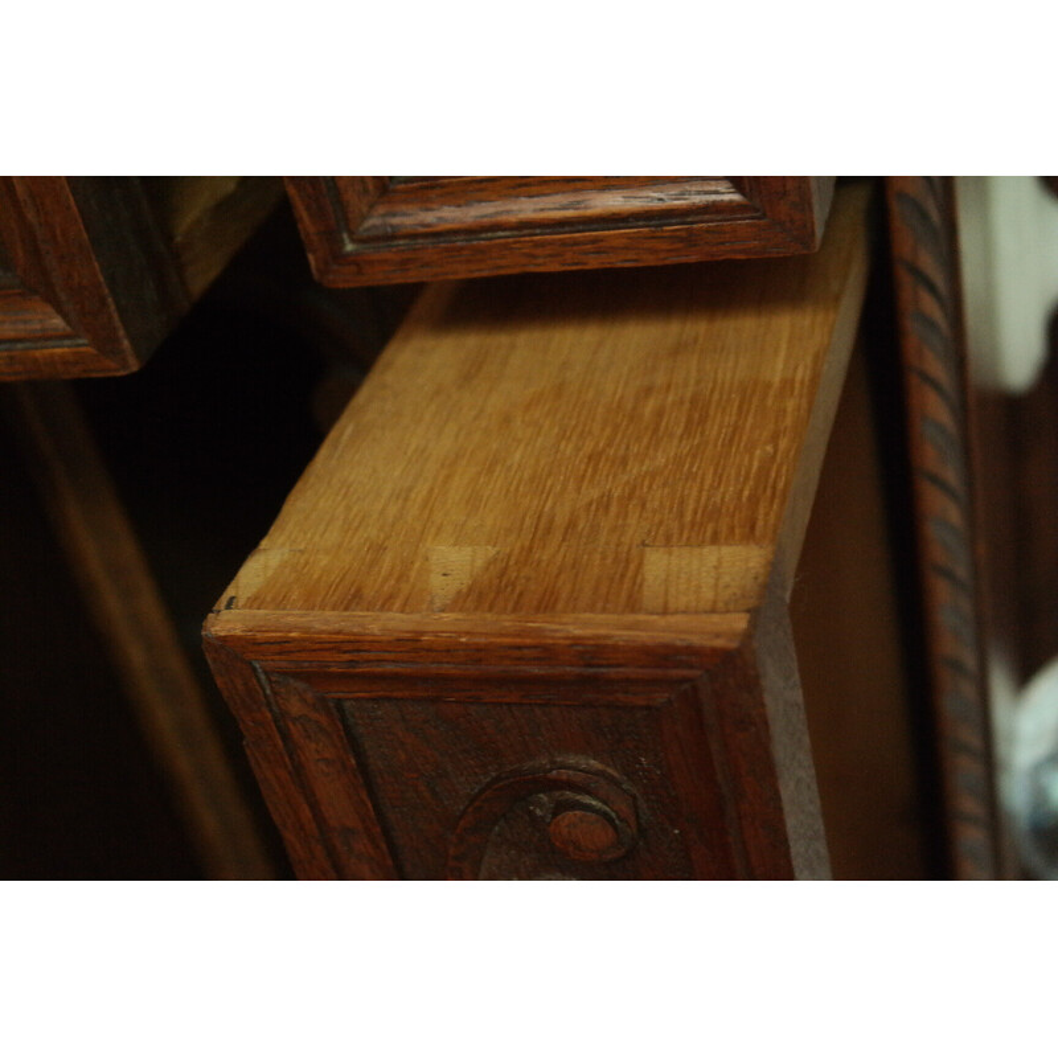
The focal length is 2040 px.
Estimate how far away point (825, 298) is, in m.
0.57
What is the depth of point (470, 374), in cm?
58.0
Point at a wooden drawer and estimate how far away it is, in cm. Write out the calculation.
Position in the image: (556, 585)
Edges: (344, 876), (852, 188)
Apparent size = √((852 - 344)² + (876 - 188)²) = 855 px
Actual size ≈ 21.0 cm
Depth = focal length × actual size / apparent size = 2040 × 21.0 / 855 = 50.1 cm
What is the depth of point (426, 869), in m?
0.52
